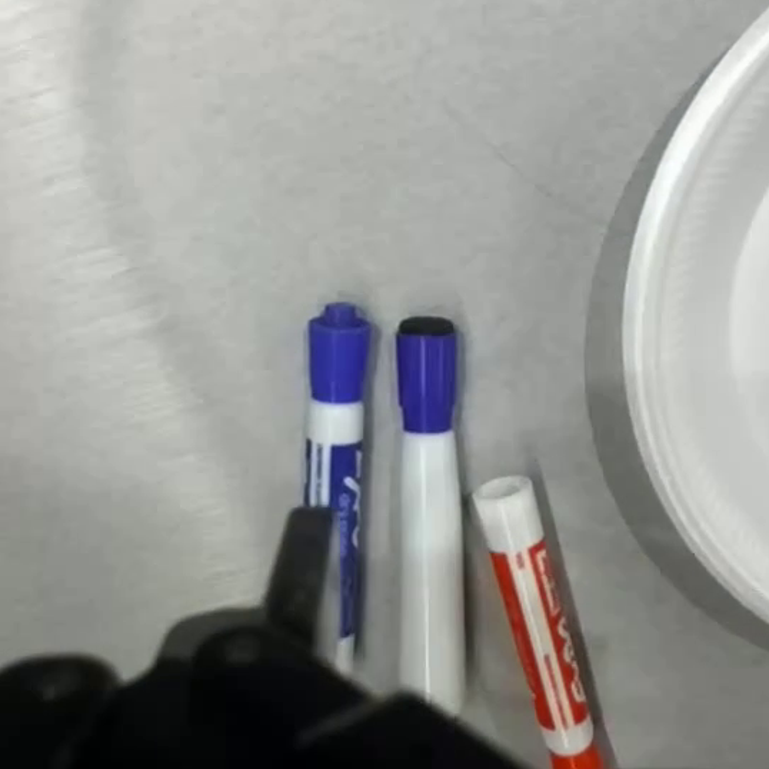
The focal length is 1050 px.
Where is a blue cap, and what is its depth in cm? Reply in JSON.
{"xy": [425, 335], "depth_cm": 30.1}
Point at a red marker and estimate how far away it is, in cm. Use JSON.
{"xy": [506, 509], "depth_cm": 31.7}
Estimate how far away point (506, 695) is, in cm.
35.3
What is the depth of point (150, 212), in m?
0.31
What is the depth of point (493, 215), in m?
0.31
